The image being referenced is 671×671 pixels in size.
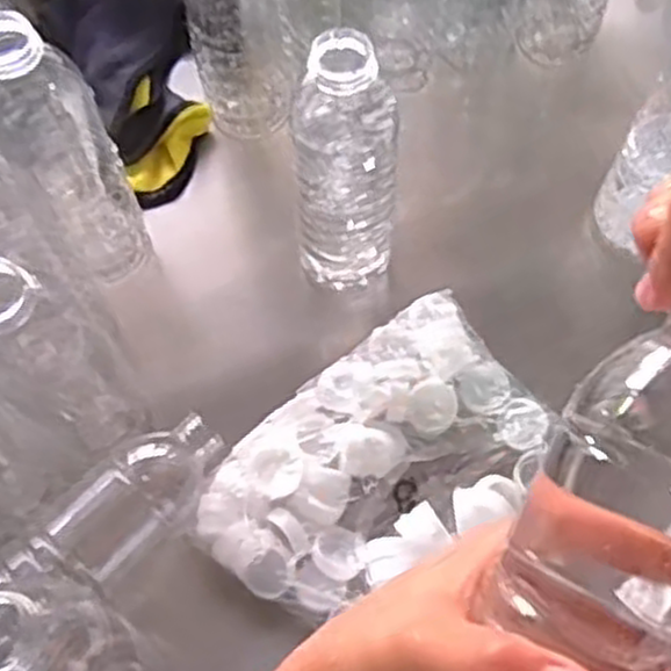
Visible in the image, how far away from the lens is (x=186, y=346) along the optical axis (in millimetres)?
626

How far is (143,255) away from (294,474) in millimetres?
198

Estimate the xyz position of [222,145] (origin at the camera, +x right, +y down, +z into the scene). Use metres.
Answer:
(-0.083, -0.140, 0.653)

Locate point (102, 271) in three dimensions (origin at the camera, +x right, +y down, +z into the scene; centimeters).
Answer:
(-15.5, -4.3, 59.3)

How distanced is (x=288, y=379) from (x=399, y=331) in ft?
0.415

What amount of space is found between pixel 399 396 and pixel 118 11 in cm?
35.4

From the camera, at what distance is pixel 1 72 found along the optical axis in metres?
0.432

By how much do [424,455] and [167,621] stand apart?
0.599 feet

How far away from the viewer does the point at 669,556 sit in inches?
10.90

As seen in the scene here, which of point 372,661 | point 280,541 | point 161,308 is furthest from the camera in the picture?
point 161,308

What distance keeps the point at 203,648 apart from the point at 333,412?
161 millimetres

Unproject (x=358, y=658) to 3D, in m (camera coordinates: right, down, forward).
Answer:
(0.007, 0.101, 0.274)

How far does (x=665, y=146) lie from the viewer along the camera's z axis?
0.538 metres

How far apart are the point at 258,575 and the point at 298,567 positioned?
2.4cm

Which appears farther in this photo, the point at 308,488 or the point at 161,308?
the point at 161,308

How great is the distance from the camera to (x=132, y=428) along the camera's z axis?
1.834 feet

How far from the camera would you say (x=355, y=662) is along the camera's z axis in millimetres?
275

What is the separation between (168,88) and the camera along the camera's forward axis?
664 millimetres

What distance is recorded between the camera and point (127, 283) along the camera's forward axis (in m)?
0.607

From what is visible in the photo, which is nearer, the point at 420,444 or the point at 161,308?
the point at 420,444

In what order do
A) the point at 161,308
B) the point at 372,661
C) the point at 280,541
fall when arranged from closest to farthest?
the point at 372,661
the point at 280,541
the point at 161,308

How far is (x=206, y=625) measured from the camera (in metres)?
0.534

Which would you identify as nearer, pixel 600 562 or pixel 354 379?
pixel 600 562
